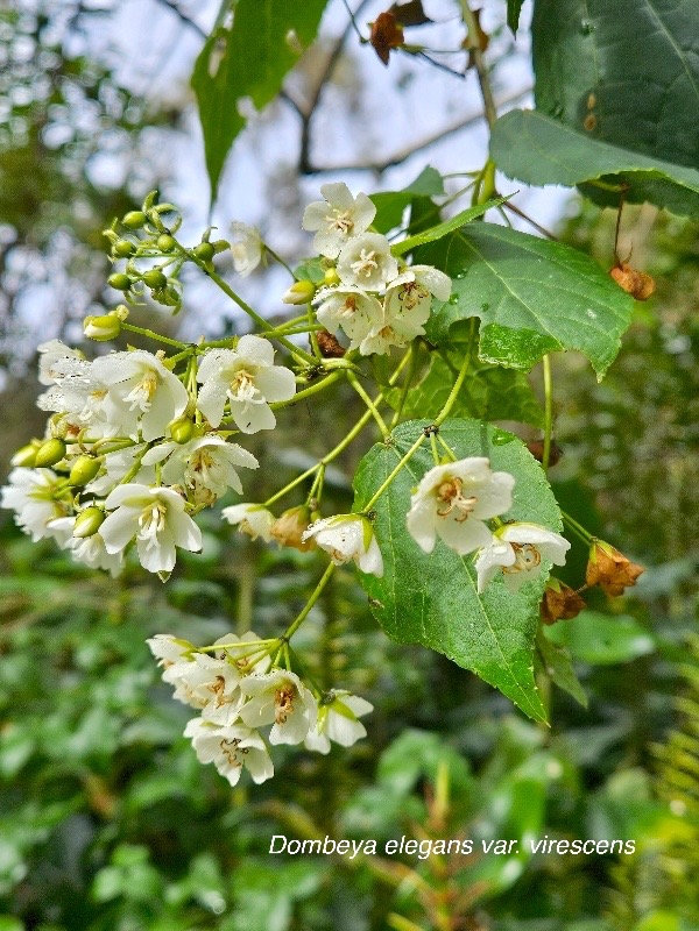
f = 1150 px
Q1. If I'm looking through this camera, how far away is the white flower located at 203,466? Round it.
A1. Around 0.24 m.

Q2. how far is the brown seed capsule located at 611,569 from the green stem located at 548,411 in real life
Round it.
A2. Around 0.04 m.

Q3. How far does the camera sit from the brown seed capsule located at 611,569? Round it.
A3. Around 0.26 m.

